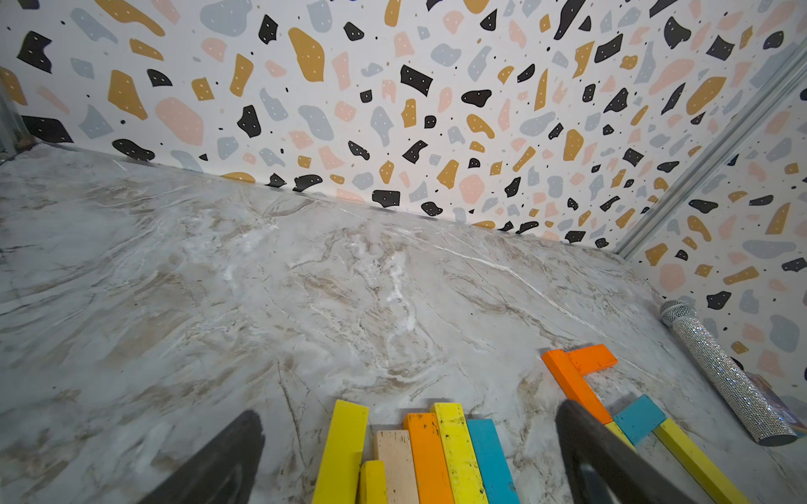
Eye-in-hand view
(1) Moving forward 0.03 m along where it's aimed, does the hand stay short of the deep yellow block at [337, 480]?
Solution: yes
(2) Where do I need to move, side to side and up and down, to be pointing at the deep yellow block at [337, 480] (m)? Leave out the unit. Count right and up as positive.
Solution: -0.044, -0.136
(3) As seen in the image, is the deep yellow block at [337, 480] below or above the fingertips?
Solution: below
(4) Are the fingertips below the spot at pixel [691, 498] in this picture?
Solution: no
